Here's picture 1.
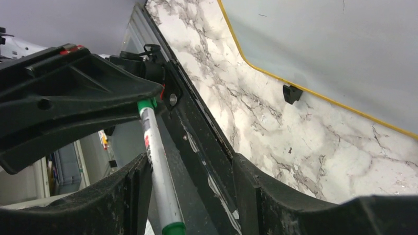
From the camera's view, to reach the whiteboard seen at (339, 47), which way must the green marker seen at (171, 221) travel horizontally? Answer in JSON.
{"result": "right"}

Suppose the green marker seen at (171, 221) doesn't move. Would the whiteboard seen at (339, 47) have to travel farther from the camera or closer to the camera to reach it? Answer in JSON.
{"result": "closer"}

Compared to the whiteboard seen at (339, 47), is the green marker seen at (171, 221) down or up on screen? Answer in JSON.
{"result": "down"}

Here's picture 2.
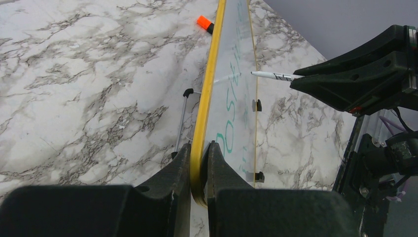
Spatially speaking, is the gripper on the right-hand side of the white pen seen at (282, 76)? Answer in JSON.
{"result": false}

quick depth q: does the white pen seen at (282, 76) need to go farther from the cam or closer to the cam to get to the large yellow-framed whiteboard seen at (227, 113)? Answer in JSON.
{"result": "closer"}

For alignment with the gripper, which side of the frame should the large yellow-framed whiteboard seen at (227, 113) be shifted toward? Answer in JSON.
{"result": "left"}

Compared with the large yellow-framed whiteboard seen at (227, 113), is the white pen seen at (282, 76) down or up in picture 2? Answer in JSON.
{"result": "up"}

